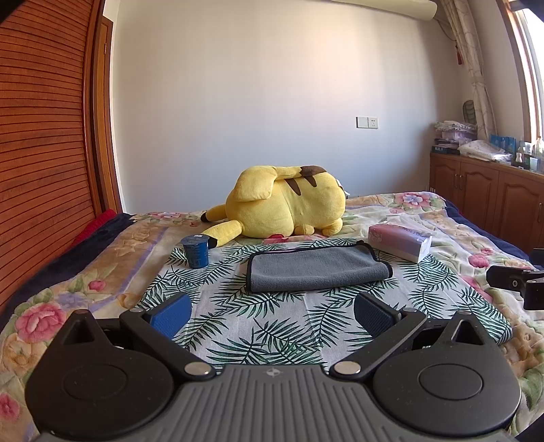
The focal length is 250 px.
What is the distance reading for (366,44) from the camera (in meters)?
1.347

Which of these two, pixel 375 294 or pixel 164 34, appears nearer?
pixel 375 294

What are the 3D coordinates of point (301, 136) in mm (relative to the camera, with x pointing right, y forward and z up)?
(179, 1595, 664)

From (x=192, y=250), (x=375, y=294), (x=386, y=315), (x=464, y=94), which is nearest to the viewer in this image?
(x=386, y=315)

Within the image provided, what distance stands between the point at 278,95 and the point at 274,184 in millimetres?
1080

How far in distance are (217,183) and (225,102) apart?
1.834ft

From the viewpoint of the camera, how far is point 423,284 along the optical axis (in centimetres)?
43.0

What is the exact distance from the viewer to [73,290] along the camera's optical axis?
406 mm

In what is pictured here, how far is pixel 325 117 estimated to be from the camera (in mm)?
1551

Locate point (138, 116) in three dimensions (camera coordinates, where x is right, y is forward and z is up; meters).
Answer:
(-0.972, 1.471, 0.850)

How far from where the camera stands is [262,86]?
146.2 cm

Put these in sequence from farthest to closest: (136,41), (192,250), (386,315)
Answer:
(136,41) → (192,250) → (386,315)

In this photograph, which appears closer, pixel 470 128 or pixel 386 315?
pixel 386 315

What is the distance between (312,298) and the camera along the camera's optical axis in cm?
42.6

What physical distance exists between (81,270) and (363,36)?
2071mm

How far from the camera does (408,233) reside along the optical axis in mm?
530

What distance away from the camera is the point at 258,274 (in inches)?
19.13

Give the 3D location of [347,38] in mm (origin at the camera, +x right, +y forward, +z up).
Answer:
(513, 1335, 1400)

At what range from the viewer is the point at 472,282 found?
437mm

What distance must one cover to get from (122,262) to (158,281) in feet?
0.553

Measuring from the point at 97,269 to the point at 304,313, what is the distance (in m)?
0.501

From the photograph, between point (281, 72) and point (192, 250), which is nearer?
point (192, 250)

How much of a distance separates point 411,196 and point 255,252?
31.88 inches
